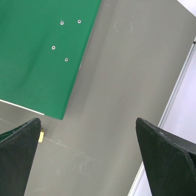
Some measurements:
### Quick one: depth of the spot at pixel (x=18, y=92), in mm? Just the number.
298

### Along the viewing direction, how far away is the spot at pixel (x=148, y=63), in mm? Just the number.
461

### From where the camera sits, does the spot at pixel (x=20, y=168) lie nearer than the spot at pixel (x=25, y=38)? Answer yes or no.
Yes

### Determine whether the spot at pixel (x=47, y=102) is located at a distance greater than 600 mm from the camera. Answer yes or no.
No

### Depth estimate for the spot at pixel (x=186, y=75), please. (Unit: mm) Just the number.
539

### What distance separates the spot at pixel (x=2, y=68) from the camera, in mm? Just the number.
297

